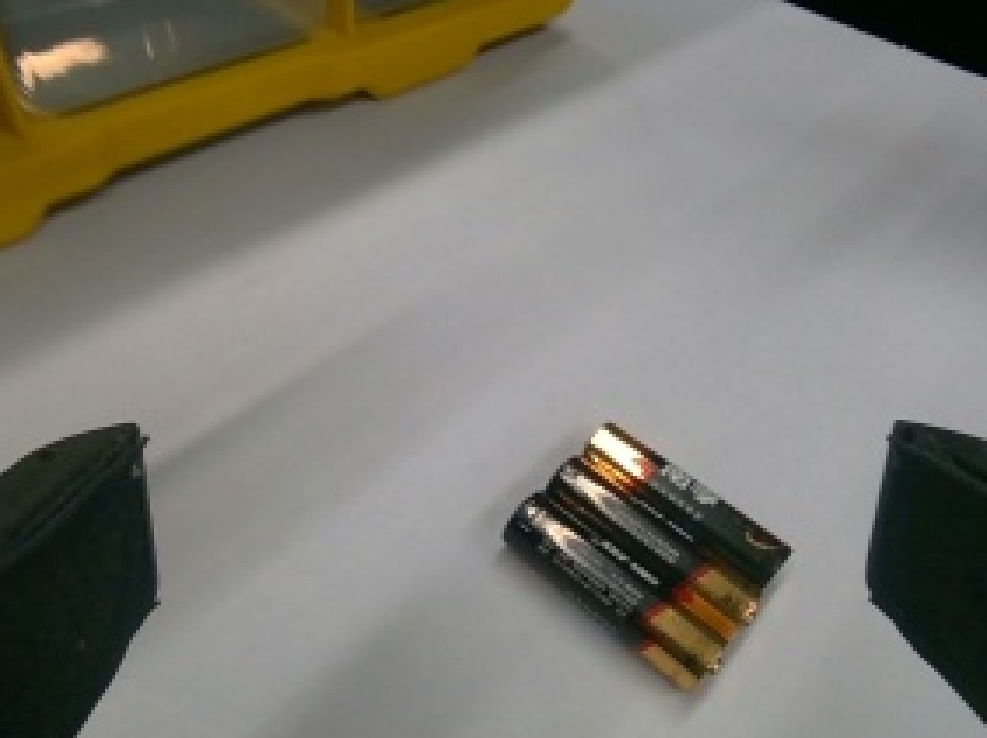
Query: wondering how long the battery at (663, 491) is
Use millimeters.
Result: About 48 mm.
